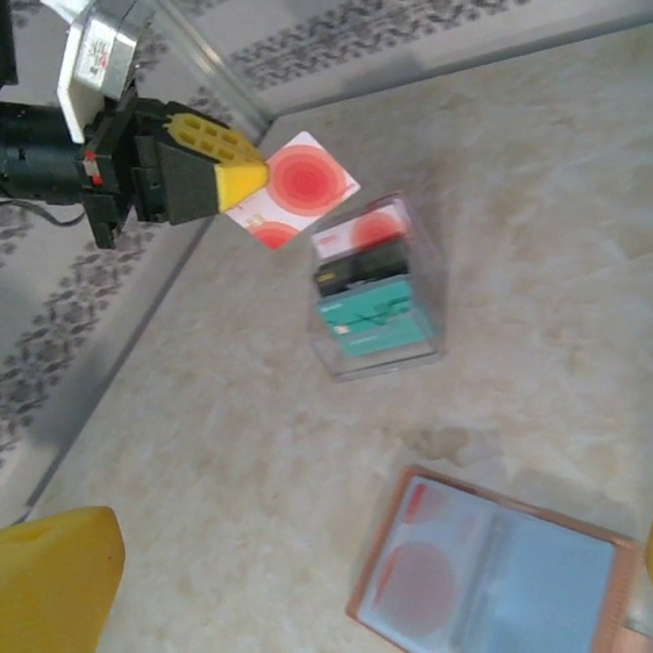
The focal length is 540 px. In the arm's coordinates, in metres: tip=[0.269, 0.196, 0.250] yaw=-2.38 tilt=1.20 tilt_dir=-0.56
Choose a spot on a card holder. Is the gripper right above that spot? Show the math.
Card holder: pixel (493, 578)
Spot straight below the gripper: below the picture
Error right in the picture ≈ -0.073 m
Error up in the picture ≈ 0.049 m
Picture right, in the arm's axes = (cos(yaw), sin(yaw)) = (cos(-2.38), sin(-2.38)) = (-0.724, -0.690)
Picture up, in the arm's axes = (-sin(yaw), cos(yaw)) = (0.690, -0.724)
Move = error right × picture right + error up × picture up = -0.073 × (-0.724, -0.690) + 0.049 × (0.690, -0.724) = (0.087, 0.015) m
New position = tip + move = (0.269, 0.196) + (0.087, 0.015) = (0.356, 0.211) m
Distance to move = √(0.087² + 0.015²) = 0.088 m
Lined up (within 0.02 m)? 0.088 ≥ 0.02, so no
